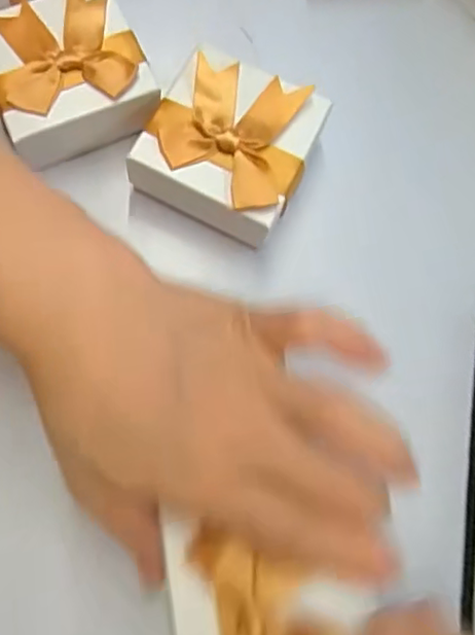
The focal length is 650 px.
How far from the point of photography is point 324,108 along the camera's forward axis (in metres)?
0.28

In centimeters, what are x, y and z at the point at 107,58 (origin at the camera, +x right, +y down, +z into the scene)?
(-5.9, -11.7, 27.1)

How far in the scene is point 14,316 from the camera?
0.21 metres

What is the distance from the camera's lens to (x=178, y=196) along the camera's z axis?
0.28 m

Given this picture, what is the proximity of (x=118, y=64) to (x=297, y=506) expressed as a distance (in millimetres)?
192

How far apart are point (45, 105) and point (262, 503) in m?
0.18

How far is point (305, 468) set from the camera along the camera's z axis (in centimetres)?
22.3

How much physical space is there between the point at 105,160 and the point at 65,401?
0.14m

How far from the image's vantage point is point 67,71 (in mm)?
271

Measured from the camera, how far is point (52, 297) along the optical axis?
0.693 feet

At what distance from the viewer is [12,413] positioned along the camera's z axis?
27.8 centimetres

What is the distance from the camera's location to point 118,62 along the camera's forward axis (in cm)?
27.2

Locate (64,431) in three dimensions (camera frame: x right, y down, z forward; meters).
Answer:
(-0.058, 0.035, 0.221)

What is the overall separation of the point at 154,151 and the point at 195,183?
0.02 meters

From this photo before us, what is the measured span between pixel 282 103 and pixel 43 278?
0.13 meters

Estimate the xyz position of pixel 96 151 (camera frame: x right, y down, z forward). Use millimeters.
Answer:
(-70, -83, 307)

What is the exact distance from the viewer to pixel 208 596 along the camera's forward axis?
23.6cm
